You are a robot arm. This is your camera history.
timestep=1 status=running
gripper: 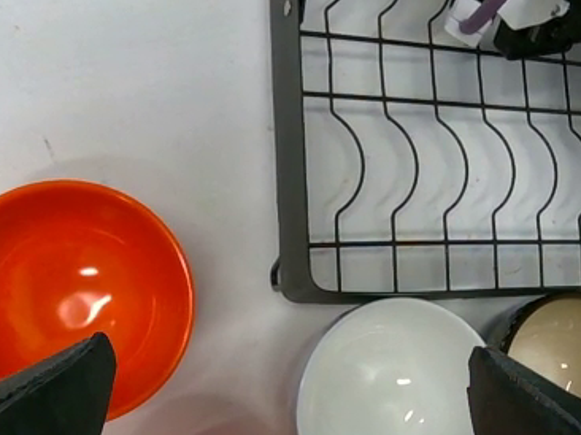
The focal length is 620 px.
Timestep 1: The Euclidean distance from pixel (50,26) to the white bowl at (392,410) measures 29.7 cm.
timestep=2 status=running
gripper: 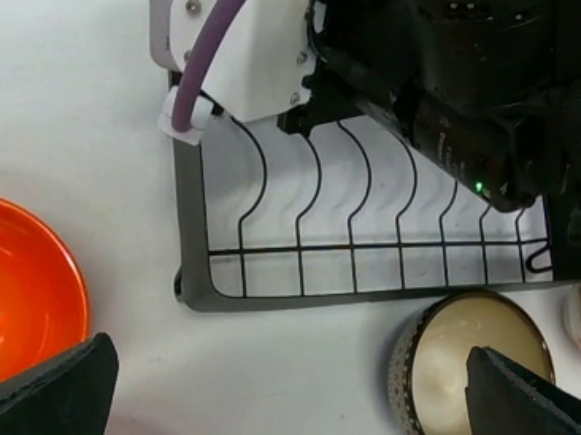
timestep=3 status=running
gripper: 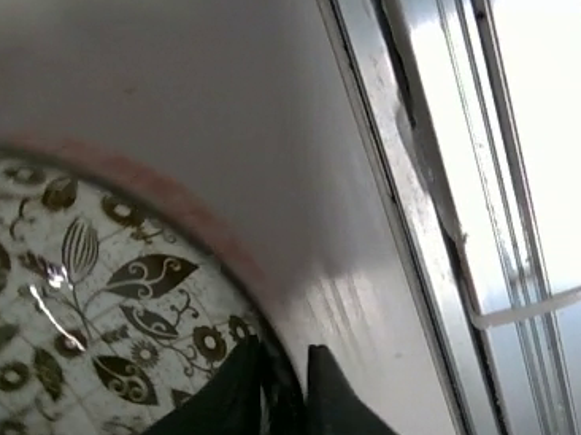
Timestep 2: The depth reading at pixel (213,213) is 36.2 cm.
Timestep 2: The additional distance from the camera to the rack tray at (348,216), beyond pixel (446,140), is 14.0 cm.
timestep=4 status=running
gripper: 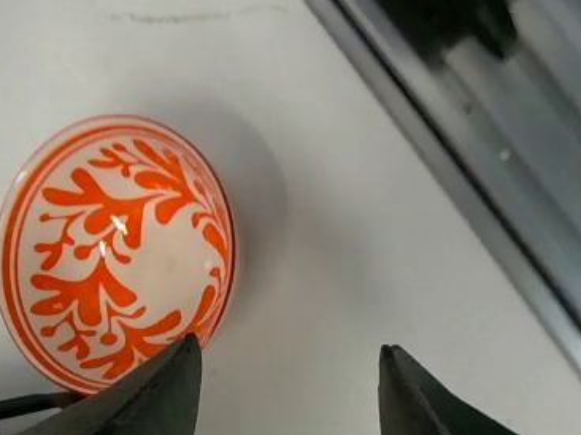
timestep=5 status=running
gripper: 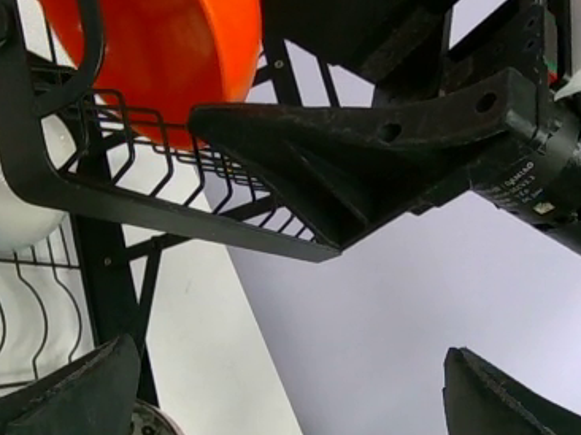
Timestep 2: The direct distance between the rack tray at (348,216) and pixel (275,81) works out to 13.7 cm.
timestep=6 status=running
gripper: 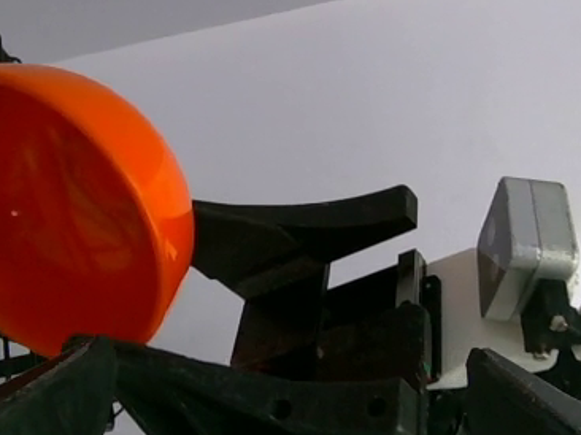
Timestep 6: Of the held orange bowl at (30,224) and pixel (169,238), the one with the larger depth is the held orange bowl at (30,224).
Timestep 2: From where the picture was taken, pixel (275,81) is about 28.0 cm away.
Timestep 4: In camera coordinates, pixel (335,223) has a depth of 28.4 cm.
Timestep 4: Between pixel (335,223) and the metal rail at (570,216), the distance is 10.0 cm.
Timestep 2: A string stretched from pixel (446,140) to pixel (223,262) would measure 15.5 cm.
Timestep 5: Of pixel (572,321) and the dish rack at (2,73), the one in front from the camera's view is the dish rack at (2,73).
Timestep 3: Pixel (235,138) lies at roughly 15.7 cm from the camera.
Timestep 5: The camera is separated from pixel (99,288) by 50.9 cm.
